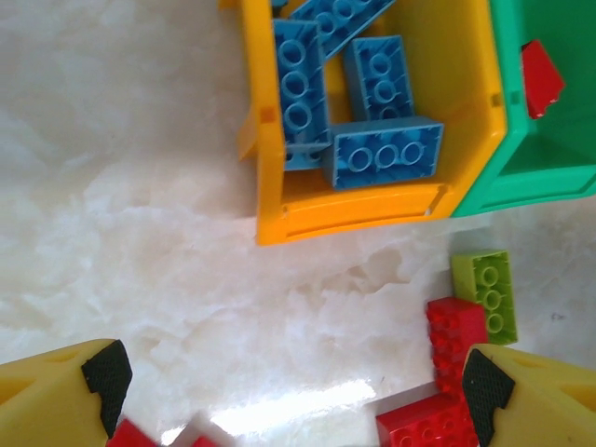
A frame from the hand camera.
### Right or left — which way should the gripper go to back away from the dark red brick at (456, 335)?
left

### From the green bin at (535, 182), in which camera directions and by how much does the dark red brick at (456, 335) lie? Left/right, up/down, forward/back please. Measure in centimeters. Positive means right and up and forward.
[-4.7, -9.7, 0.5]

